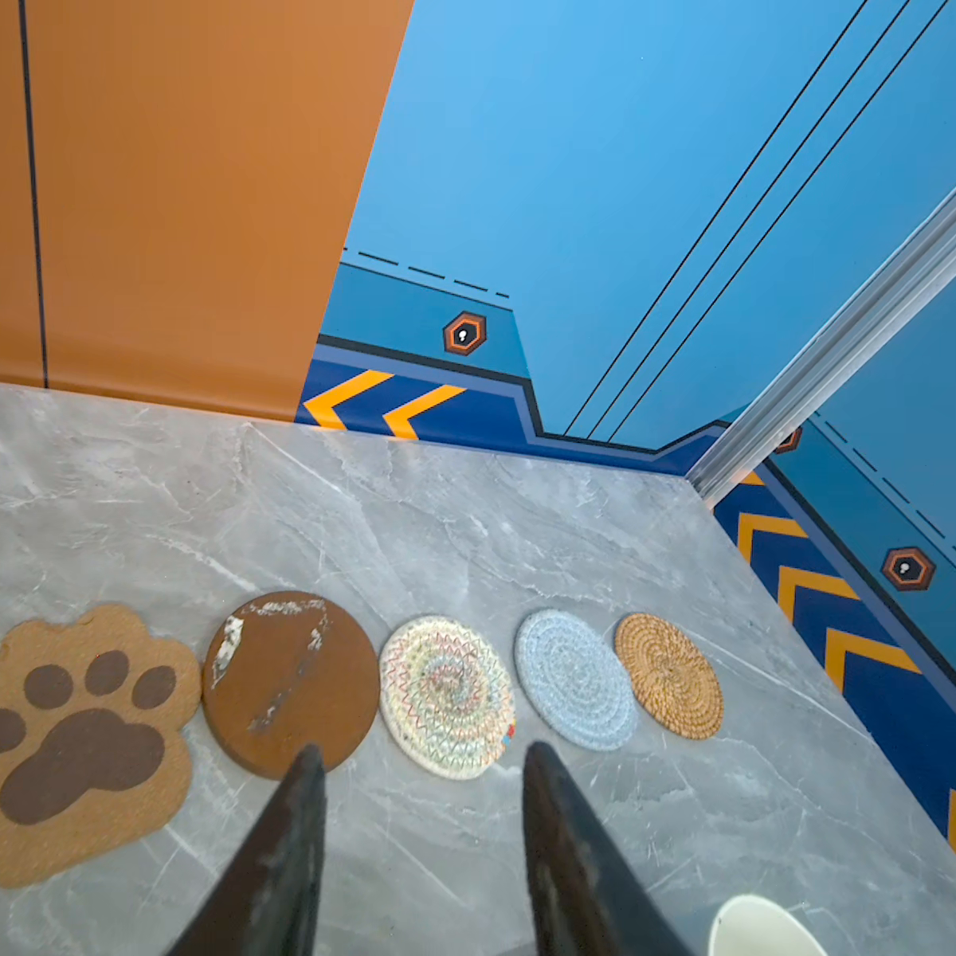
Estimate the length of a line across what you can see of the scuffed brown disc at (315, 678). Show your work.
Real size ≈ 10.6 cm
Edges: (203, 697), (378, 669)
Apparent size = √((378 − 203)² + (697 − 669)²) = 177 px
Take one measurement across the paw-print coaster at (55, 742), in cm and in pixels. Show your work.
Real size ≈ 12.1 cm
Edges: (25, 623), (119, 845)
Apparent size = √((119 − 25)² + (845 − 623)²) = 241 px
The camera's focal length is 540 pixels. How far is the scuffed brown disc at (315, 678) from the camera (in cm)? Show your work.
Depth = focal length × real size / apparent size = 540 × 10.6 / 177 = 32.3 cm
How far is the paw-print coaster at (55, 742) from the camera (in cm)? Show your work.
Depth = focal length × real size / apparent size = 540 × 12.1 / 241 = 27.1 cm
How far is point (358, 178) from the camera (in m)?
0.393
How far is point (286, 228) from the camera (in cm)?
40.4
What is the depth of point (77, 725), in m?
0.274
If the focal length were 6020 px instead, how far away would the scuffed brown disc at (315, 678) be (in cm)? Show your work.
Depth = focal length × real size / apparent size = 6020 × 10.6 / 177 = 360.5 cm
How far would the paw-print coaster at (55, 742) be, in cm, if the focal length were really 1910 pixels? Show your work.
Depth = focal length × real size / apparent size = 1910 × 12.1 / 241 = 95.9 cm
